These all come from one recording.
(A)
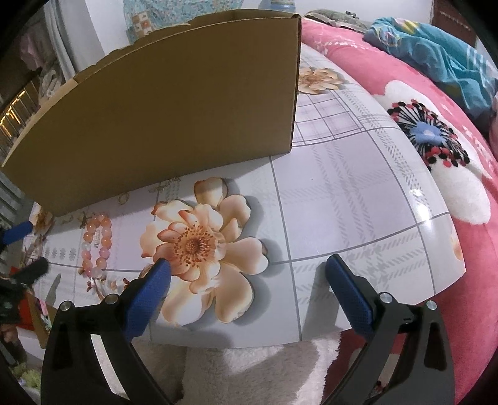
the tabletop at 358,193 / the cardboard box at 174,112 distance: 13.9 cm.
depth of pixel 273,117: 12.5 cm.
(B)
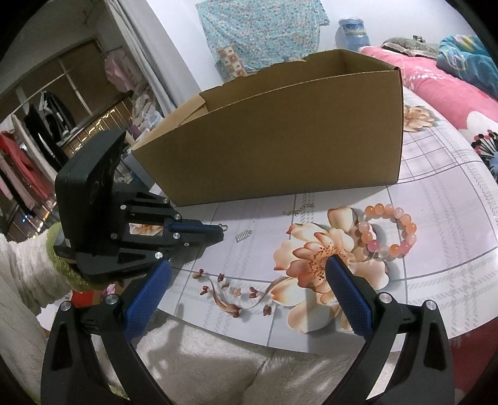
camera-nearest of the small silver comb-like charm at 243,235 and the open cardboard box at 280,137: The open cardboard box.
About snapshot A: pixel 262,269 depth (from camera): 11.7 cm.
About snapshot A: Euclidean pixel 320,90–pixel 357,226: 17.5 cm.
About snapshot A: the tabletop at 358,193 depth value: 12.4 cm.
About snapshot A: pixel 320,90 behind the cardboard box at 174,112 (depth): 8.6 cm.
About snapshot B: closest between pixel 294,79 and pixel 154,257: Pixel 154,257.
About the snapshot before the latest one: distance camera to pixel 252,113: 12.0 cm.
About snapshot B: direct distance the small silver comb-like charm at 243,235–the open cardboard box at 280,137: 10.1 cm.
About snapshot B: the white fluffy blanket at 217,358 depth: 12.0 cm.
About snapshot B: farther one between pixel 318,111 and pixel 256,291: Pixel 256,291.
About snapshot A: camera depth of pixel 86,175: 12.4 cm.
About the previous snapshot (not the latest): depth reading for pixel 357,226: 11.5 cm.
